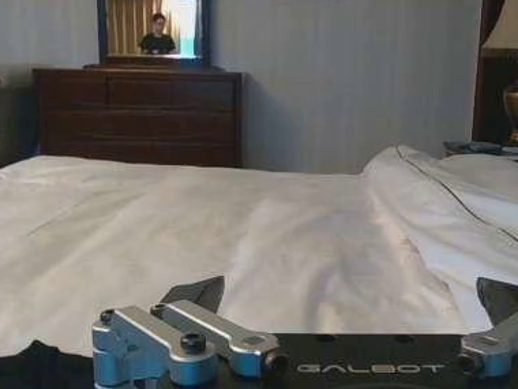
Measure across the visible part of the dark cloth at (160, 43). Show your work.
Actual span ~ 22.6 cm
Edge pixels: (139, 43), (175, 43)
Span in the image = 175 - 139 = 36 px
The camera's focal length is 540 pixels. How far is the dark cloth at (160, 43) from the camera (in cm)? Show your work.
Distance = focal length * actual span / span in the image = 540 * 22.6 / 36 = 339.0 cm
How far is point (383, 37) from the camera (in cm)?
356.3
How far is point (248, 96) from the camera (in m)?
3.57
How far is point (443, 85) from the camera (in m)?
3.66
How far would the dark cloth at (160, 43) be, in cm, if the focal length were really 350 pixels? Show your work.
Distance = focal length * actual span / span in the image = 350 * 22.6 / 36 = 219.7 cm
